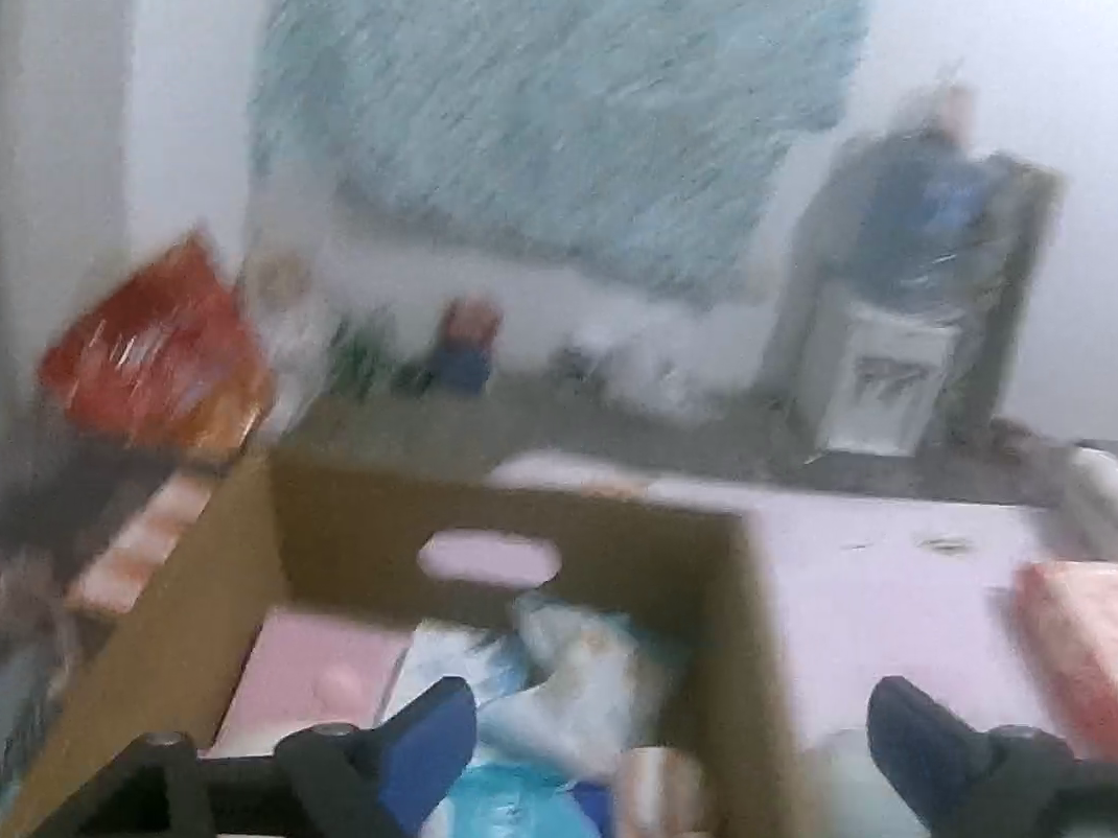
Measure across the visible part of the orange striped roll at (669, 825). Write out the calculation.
Real size ≈ 4.6 cm
Edge pixels: (612, 827), (714, 824)
Size in the image = sqrt((714 - 612)^2 + (827 - 824)^2) = 102 px
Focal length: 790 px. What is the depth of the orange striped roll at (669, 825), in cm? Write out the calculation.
Depth = focal length * real size / size in the image = 790 * 4.6 / 102 = 35.6 cm
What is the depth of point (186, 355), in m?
1.231
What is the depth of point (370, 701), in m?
0.385
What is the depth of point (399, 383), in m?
1.777
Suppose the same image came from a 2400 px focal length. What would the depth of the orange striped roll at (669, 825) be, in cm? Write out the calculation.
Depth = focal length * real size / size in the image = 2400 * 4.6 / 102 = 108.2 cm
